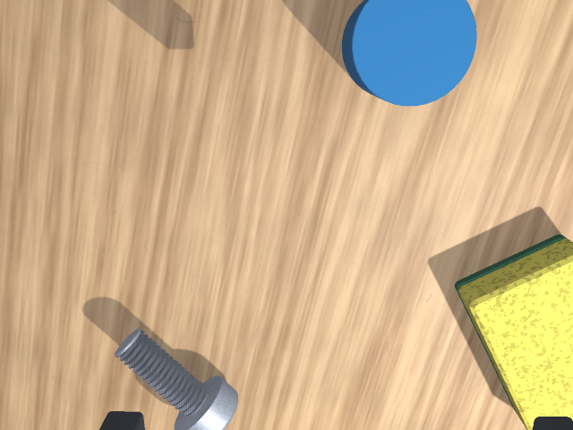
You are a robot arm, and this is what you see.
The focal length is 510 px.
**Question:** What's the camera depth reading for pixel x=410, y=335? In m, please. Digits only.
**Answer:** 0.297

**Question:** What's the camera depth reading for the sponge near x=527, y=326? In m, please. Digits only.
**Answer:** 0.264

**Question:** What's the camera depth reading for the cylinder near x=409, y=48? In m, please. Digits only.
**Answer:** 0.209

